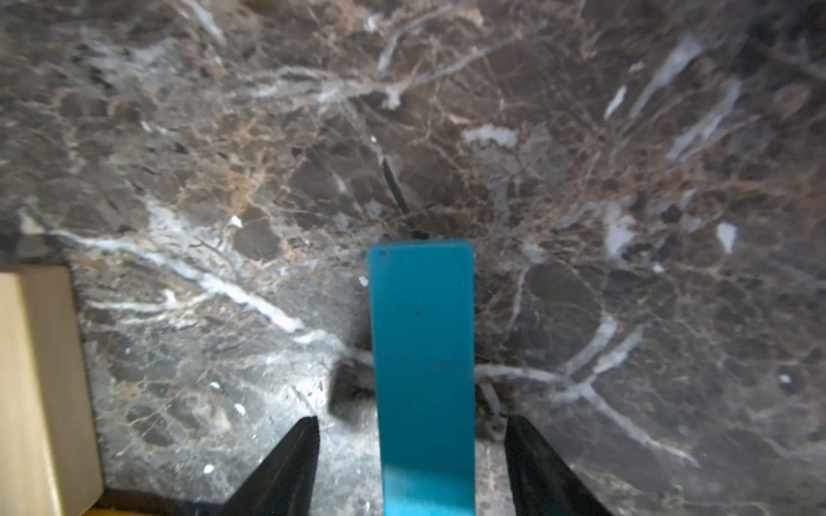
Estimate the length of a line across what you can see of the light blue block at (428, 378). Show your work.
Real span ≈ 2.8 cm
Opposite edges: (376, 379), (473, 378)
Span in pixels = √((473 - 376)² + (379 - 378)²) = 97 px
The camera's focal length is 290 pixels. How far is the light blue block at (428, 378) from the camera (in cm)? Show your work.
Distance from the camera = focal length × real span / span in pixels = 290 × 2.8 / 97 = 8.4 cm
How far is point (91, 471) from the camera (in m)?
0.112
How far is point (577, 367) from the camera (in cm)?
9.5
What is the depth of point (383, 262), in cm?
8.0
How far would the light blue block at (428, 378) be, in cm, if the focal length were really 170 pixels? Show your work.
Distance from the camera = focal length × real span / span in pixels = 170 × 2.8 / 97 = 4.9 cm
